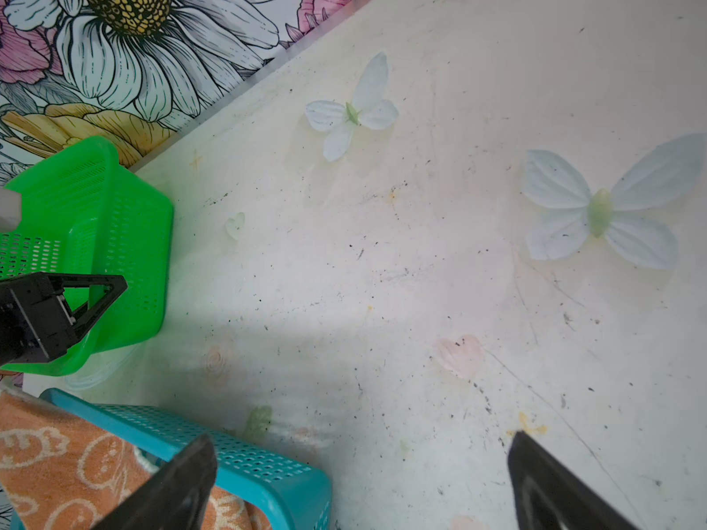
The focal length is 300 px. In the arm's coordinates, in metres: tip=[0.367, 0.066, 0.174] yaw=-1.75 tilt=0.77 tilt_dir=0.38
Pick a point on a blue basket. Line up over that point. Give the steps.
Blue basket: pixel (288, 488)
Where the gripper would land: (450, 378)
Offset right in the picture ≈ -0.104 m
Offset up in the picture ≈ -0.069 m
Picture right, in the arm's axes = (cos(yaw), sin(yaw)) = (cos(-1.75), sin(-1.75)) = (-0.178, -0.984)
Picture up, in the arm's axes = (-sin(yaw), cos(yaw)) = (0.984, -0.178)
Move = offset right × picture right + offset up × picture up = -0.104 × (-0.178, -0.984) + (-0.069) × (0.984, -0.178) = (-0.049, 0.115) m
New position = tip + move = (0.367, 0.066) + (-0.049, 0.115) = (0.318, 0.181) m
Distance to move = √((-0.049)² + 0.115²) = 0.125 m
Lined up already (within 0.02 m)? 0.125 ≥ 0.02, so no
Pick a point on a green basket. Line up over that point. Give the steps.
Green basket: pixel (117, 234)
Where the gripper would land: (450, 378)
Offset right in the picture ≈ -0.356 m
Offset up in the picture ≈ 0.142 m
Picture right, in the arm's axes = (cos(yaw), sin(yaw)) = (cos(-1.75), sin(-1.75)) = (-0.178, -0.984)
Picture up, in the arm's axes = (-sin(yaw), cos(yaw)) = (0.984, -0.178)
Move = offset right × picture right + offset up × picture up = -0.356 × (-0.178, -0.984) + 0.142 × (0.984, -0.178) = (0.203, 0.325) m
New position = tip + move = (0.367, 0.066) + (0.203, 0.325) = (0.570, 0.391) m
Distance to move = √(0.203² + 0.325²) = 0.383 m
Lined up already (within 0.02 m)? 0.383 ≥ 0.02, so no
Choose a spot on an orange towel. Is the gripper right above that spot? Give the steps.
Orange towel: pixel (67, 470)
Where the gripper would land: (450, 378)
Offset right in the picture ≈ -0.363 m
Offset up in the picture ≈ -0.091 m
Picture right, in the arm's axes = (cos(yaw), sin(yaw)) = (cos(-1.75), sin(-1.75)) = (-0.178, -0.984)
Picture up, in the arm's axes = (-sin(yaw), cos(yaw)) = (0.984, -0.178)
Move = offset right × picture right + offset up × picture up = -0.363 × (-0.178, -0.984) + (-0.091) × (0.984, -0.178) = (-0.025, 0.373) m
New position = tip + move = (0.367, 0.066) + (-0.025, 0.373) = (0.342, 0.439) m
Distance to move = √((-0.025)² + 0.373²) = 0.374 m
Lined up (within 0.02 m)? 0.374 ≥ 0.02, so no
